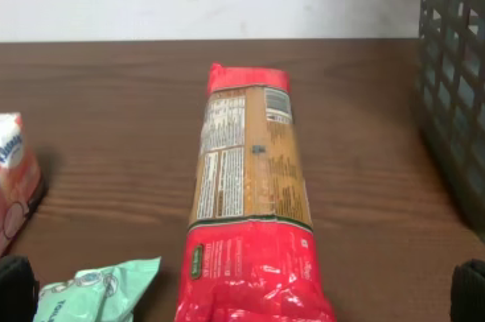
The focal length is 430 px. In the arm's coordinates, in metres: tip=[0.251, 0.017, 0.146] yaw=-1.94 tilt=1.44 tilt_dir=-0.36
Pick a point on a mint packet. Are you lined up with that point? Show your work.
Mint packet: pixel (85, 309)
Spot straight below the gripper: below the picture
Gap right in the picture ≈ -0.083 m
Gap up in the picture ≈ 0.069 m
Picture right, in the arm's axes = (cos(yaw), sin(yaw)) = (cos(-1.94), sin(-1.94)) = (-0.361, -0.933)
Picture up, in the arm's axes = (-sin(yaw), cos(yaw)) = (0.933, -0.361)
Move = gap right · picture right + gap up · picture up = -0.083 · (-0.361, -0.933) + 0.069 · (0.933, -0.361) = (0.094, 0.053) m
Target = tip + move = (0.251, 0.017) + (0.094, 0.053) = (0.345, 0.070) m
Distance to move = √(0.094² + 0.053²) = 0.108 m
Lined up (within 0.02 m)? 0.108 ≥ 0.02, so no
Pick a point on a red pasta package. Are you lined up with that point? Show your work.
Red pasta package: pixel (253, 293)
Spot straight below the gripper: below the picture
Gap right in the picture ≈ 0.001 m
Gap up in the picture ≈ 0.092 m
Picture right, in the arm's axes = (cos(yaw), sin(yaw)) = (cos(-1.94), sin(-1.94)) = (-0.361, -0.933)
Picture up, in the arm's axes = (-sin(yaw), cos(yaw)) = (0.933, -0.361)
Move = gap right · picture right + gap up · picture up = 0.001 · (-0.361, -0.933) + 0.092 · (0.933, -0.361) = (0.085, -0.034) m
Target = tip + move = (0.251, 0.017) + (0.085, -0.034) = (0.336, -0.017) m
Distance to move = √(0.085² + (-0.034)²) = 0.092 m
Lined up (within 0.02 m)? 0.092 ≥ 0.02, so no
